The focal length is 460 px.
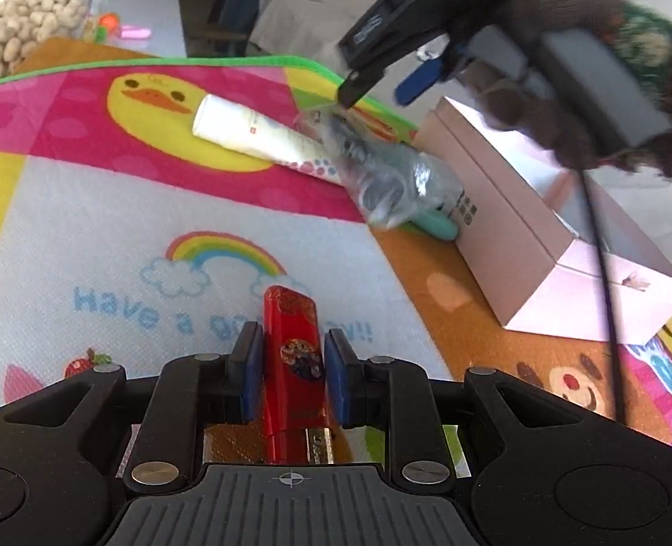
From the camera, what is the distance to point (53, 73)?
0.809 ft

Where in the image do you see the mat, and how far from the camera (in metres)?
[56, 217], 0.160 metres

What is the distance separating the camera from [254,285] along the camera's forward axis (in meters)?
0.191

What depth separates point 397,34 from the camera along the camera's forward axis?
9.13 inches

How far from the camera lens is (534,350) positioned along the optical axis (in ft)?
0.837

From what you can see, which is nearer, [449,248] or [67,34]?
[449,248]

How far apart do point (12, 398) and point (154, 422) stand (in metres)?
0.070

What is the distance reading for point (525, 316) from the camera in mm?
252

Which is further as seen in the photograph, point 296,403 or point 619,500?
point 296,403

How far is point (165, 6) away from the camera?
95.7 cm

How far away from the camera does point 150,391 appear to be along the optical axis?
3.58 inches

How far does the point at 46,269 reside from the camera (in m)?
0.141

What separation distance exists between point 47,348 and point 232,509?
102 millimetres

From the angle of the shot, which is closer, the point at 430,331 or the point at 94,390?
the point at 94,390

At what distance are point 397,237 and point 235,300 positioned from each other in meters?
0.132

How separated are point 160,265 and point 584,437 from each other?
0.513ft

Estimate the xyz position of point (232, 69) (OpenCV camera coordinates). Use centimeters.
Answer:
(-9.0, -18.1, 37.3)

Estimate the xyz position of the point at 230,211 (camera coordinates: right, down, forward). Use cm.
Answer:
(-5.2, -3.0, 22.2)
